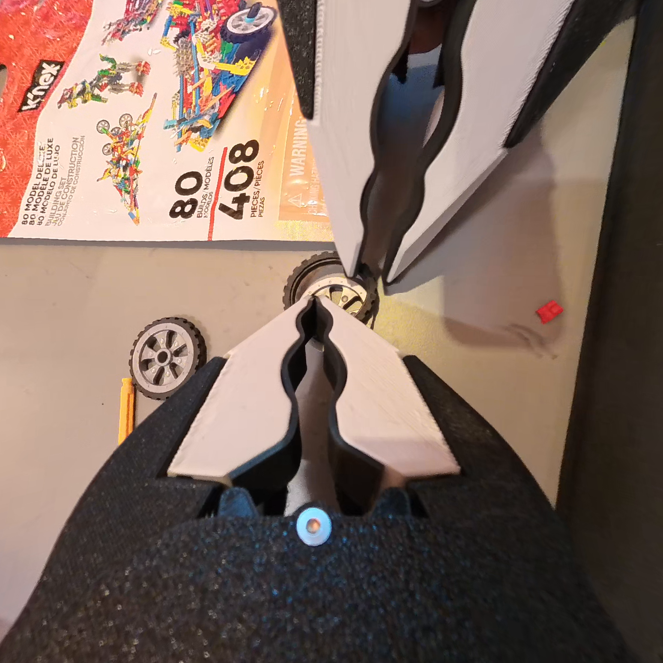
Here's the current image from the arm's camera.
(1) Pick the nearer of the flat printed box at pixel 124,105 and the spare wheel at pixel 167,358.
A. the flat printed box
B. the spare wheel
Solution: B
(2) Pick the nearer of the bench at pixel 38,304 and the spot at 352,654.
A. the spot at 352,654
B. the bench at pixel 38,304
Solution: A
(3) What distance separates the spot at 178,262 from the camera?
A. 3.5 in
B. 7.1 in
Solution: B
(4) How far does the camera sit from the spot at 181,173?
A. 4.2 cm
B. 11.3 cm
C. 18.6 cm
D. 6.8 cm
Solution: C
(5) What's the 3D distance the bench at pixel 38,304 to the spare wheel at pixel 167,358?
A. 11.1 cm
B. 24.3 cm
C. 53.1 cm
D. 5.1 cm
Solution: A
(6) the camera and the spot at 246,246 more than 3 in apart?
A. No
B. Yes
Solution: B
